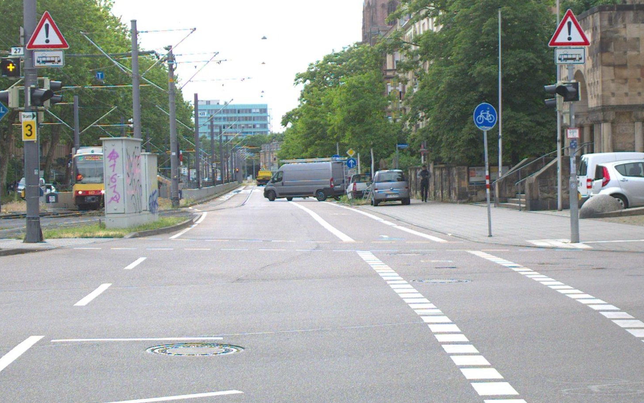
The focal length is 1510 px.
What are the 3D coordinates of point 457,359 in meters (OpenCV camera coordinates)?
(1.03, 1.20, 11.54)

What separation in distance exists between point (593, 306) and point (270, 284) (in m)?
4.96

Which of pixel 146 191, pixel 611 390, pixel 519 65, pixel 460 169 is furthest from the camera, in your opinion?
pixel 460 169

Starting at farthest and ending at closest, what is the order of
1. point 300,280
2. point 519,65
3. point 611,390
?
point 519,65 > point 300,280 > point 611,390

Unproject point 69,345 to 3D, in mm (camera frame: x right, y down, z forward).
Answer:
(-2086, 1186, 12460)

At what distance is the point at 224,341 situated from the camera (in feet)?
41.7

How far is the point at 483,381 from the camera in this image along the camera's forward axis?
1051 cm

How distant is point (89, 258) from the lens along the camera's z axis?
81.8 ft

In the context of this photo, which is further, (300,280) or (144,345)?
(300,280)

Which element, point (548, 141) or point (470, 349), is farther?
point (548, 141)

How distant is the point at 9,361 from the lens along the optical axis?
11.6 meters

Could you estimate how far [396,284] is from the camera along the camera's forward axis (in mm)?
18899

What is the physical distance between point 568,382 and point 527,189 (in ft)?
158

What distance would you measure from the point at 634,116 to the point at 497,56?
15.1m

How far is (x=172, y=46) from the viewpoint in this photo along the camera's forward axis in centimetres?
6991

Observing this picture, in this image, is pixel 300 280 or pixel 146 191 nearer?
pixel 300 280

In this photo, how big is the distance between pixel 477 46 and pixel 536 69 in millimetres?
2905

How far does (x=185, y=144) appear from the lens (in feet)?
231

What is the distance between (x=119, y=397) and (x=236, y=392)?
0.77 m

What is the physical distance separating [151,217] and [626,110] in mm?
21933

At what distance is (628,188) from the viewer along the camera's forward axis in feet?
143

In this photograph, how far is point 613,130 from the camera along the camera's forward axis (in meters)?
52.5

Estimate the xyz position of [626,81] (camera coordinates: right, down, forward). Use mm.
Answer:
(10364, -4060, 51529)
